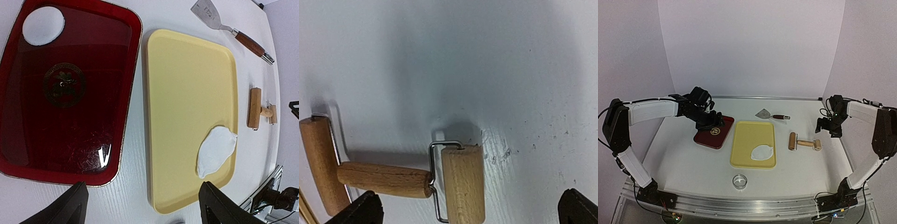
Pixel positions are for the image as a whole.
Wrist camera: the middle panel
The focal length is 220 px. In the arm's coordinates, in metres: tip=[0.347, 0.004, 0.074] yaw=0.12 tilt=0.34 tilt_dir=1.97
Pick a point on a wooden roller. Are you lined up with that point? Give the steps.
Wooden roller: pixel (390, 178)
Spot straight below the gripper: (483, 156)
Gap right in the image ≈ -0.073 m
Gap up in the image ≈ -0.022 m
Image right, in the arm's axes = (cos(yaw), sin(yaw)) = (cos(0.12), sin(0.12)) = (0.993, 0.120)
Image up, in the arm's axes = (-sin(yaw), cos(yaw)) = (-0.120, 0.993)
Move = gap right × image right + gap up × image up = -0.073 × (0.993, 0.120) + (-0.022) × (-0.120, 0.993) = (-0.070, -0.031) m
Goal = tip + move = (0.347, 0.004) + (-0.070, -0.031) = (0.277, -0.027) m
Length of the move = √((-0.070)² + (-0.031)²) = 0.077 m
Lined up (within 0.02 m)? 0.077 ≥ 0.02, so no
